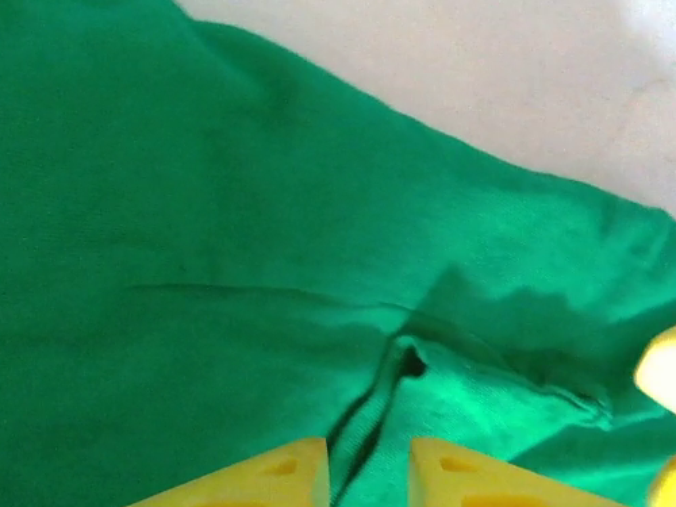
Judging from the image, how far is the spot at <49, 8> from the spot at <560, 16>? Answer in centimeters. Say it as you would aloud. seventeen centimetres
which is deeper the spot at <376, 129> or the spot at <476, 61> the spot at <476, 61>
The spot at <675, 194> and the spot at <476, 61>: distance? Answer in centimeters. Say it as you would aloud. fifteen centimetres
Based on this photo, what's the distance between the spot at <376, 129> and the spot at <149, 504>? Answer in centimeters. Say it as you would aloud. ten centimetres
